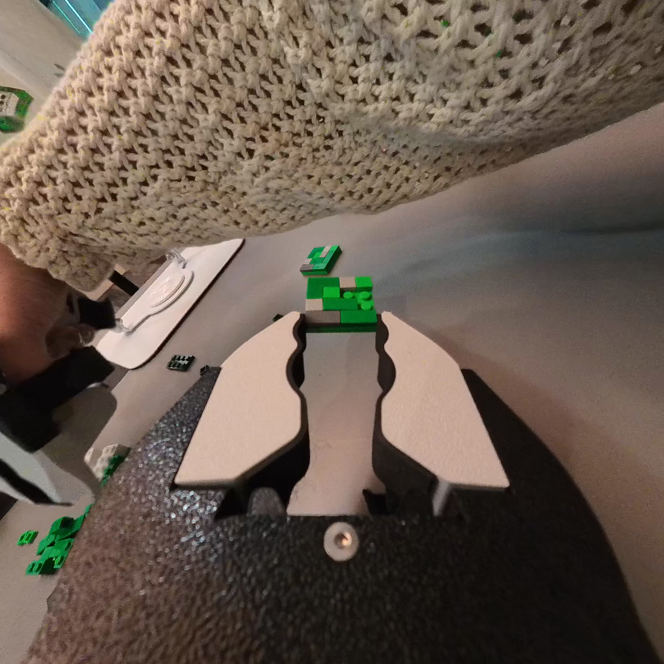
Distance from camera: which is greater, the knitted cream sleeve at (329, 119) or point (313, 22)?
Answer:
The knitted cream sleeve at (329, 119)
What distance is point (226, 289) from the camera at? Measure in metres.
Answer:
0.352 m
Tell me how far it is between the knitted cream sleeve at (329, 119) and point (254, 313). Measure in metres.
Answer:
0.197 m
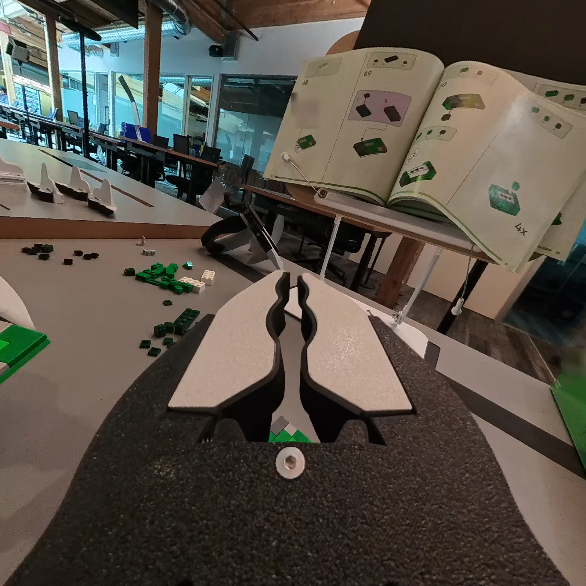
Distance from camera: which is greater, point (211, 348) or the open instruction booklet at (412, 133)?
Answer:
The open instruction booklet at (412, 133)
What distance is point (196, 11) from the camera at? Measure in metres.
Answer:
4.027 m
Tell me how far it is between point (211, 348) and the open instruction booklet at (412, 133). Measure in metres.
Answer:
0.348 m
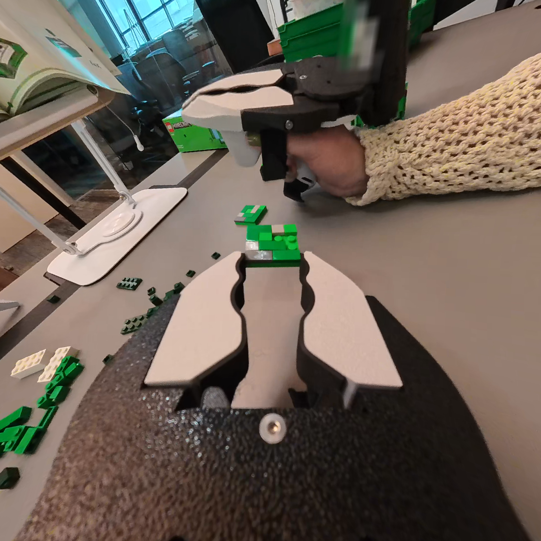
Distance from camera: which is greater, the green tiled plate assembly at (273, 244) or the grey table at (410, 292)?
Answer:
The grey table
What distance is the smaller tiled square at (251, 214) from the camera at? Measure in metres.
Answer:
0.286 m
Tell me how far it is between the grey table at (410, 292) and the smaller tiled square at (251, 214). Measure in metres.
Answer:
0.194 m
